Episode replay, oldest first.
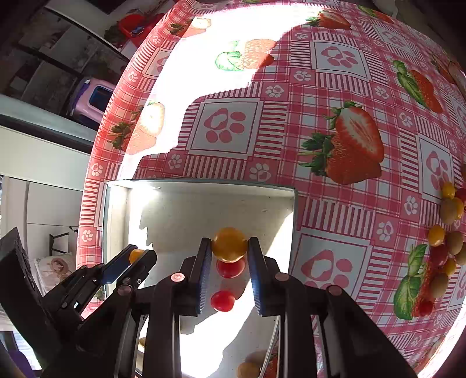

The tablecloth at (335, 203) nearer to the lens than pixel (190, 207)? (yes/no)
Yes

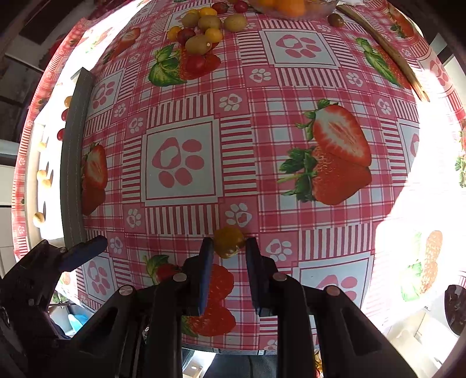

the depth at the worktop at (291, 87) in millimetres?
129

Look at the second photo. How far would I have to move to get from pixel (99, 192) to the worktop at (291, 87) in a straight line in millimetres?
221

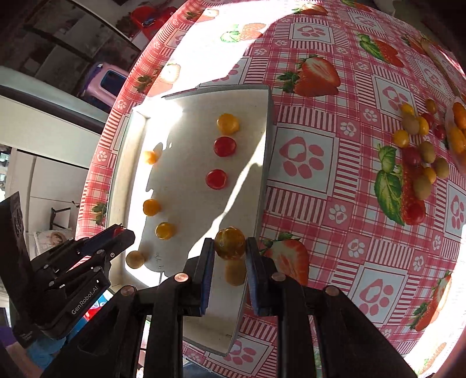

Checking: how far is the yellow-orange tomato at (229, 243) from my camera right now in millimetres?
112

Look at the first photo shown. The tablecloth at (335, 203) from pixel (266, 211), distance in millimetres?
61

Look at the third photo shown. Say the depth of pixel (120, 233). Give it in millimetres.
170

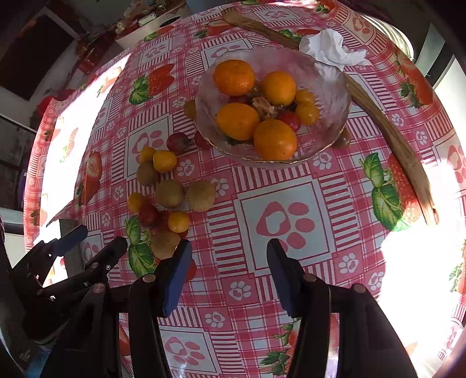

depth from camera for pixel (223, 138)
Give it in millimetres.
144

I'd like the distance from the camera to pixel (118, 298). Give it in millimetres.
63

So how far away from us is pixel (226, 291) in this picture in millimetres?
143

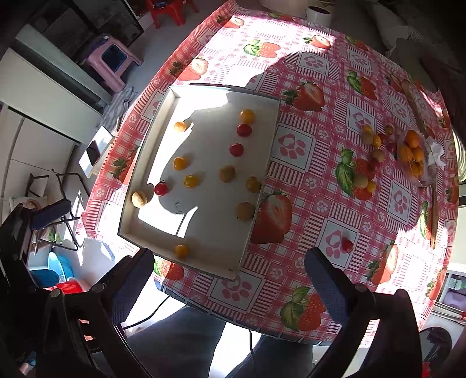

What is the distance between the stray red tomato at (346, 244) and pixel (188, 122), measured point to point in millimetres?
346

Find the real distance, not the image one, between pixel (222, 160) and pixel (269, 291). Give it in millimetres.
222

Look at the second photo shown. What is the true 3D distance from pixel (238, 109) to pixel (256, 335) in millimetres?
196

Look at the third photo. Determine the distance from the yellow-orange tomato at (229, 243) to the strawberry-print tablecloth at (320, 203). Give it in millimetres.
103

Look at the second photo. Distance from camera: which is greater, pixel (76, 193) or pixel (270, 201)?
pixel (76, 193)

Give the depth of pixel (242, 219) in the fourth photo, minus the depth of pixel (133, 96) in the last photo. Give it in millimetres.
-887

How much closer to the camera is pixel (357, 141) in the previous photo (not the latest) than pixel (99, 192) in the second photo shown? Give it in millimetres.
26

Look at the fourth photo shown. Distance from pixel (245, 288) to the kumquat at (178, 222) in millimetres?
82

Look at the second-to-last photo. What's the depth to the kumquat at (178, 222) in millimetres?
149

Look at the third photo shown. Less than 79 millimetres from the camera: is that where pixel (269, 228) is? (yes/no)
No

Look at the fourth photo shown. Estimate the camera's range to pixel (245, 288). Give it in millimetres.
140

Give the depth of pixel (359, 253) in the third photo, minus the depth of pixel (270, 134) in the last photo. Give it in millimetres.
-140

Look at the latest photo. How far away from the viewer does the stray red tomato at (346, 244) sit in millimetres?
238

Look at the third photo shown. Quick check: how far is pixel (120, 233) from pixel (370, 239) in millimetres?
263

